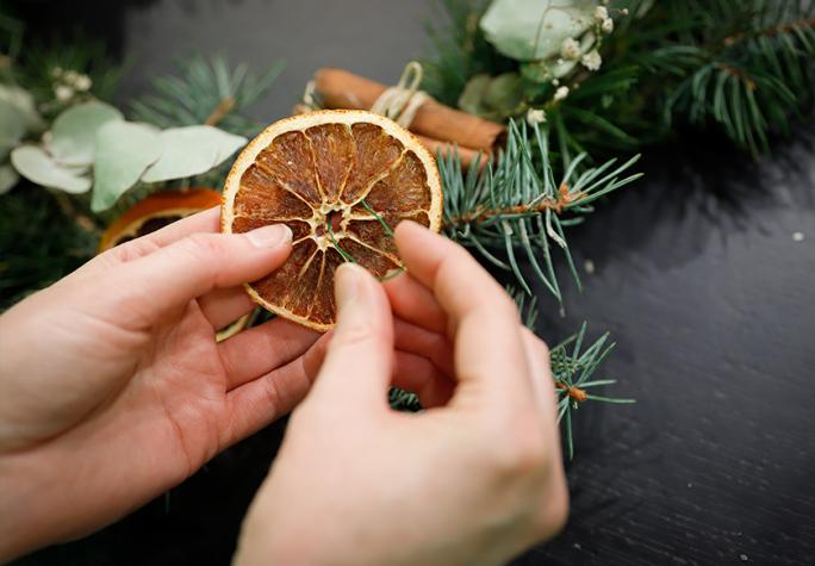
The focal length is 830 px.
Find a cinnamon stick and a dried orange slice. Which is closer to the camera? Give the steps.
Cinnamon stick: at (424, 119), depth ≈ 30.9 cm
Dried orange slice: at (329, 201), depth ≈ 26.9 cm
Compare the depths: 26.9 < 30.9
Closer: dried orange slice
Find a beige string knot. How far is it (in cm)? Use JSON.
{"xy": [403, 97], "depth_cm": 30.3}
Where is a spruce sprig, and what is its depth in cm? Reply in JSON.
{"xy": [523, 203], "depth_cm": 26.5}
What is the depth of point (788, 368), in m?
0.318
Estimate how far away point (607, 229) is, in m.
0.342
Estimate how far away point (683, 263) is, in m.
0.335
